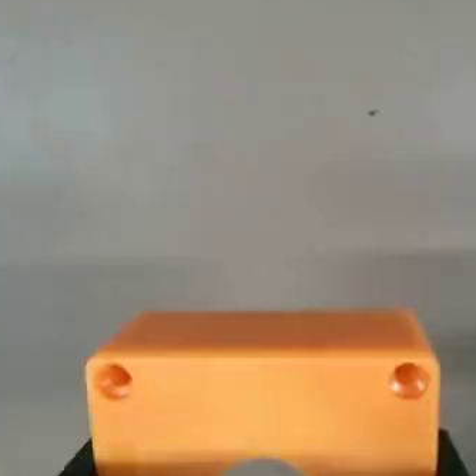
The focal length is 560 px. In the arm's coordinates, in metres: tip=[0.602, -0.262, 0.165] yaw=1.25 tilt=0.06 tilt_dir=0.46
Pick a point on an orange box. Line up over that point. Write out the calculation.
Orange box: pixel (329, 392)
Going straight down, the gripper lands at: (284, 300)
Offset right in the picture ≈ 0.014 m
Offset up in the picture ≈ 0.029 m (measured parallel to the ground, though from here the point appears below the landing spot)
Picture right, in the arm's axes = (cos(yaw), sin(yaw)) = (cos(1.25), sin(1.25)) = (0.315, 0.949)
Picture up, in the arm's axes = (-sin(yaw), cos(yaw)) = (-0.949, 0.315)
Move = offset right × picture right + offset up × picture up = 0.014 × (0.315, 0.949) + 0.029 × (-0.949, 0.315) = (-0.023, 0.022) m
New position = tip + move = (0.602, -0.262) + (-0.023, 0.022) = (0.579, -0.240) m
Distance to move = √((-0.023)² + 0.022²) = 0.032 m
Lined up before the move (within 0.02 m)? 0.032 ≥ 0.02, so no
